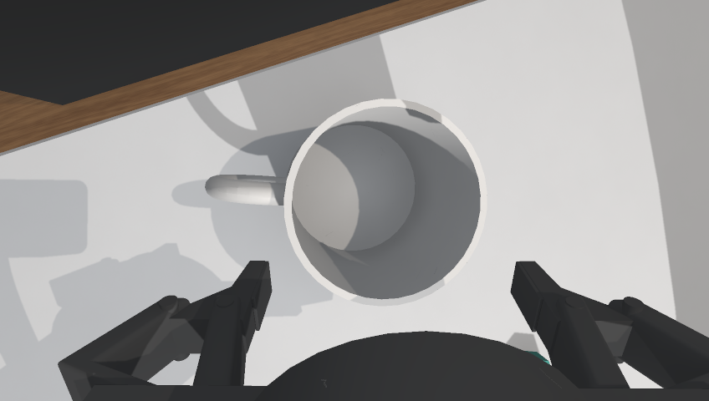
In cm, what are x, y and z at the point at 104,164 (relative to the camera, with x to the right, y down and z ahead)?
(-14.3, -2.1, 22.8)

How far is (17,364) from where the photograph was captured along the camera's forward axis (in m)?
0.232

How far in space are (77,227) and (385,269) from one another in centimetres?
17.8

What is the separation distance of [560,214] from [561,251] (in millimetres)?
27

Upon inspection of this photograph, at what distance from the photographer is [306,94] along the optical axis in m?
0.243

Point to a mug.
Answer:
(376, 201)

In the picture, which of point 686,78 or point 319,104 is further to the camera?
point 686,78

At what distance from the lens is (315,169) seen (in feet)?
0.801

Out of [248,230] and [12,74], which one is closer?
[248,230]

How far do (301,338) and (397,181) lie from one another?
0.119 metres

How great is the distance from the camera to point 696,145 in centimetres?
29.1

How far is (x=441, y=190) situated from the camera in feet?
0.691

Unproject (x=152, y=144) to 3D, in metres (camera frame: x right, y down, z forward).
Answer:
(-0.117, -0.033, 0.232)

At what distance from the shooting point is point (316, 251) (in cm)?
20.7

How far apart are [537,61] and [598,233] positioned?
129 millimetres

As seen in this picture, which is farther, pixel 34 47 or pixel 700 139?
pixel 34 47

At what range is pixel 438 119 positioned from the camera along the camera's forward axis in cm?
16.2

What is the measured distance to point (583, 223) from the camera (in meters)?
0.283
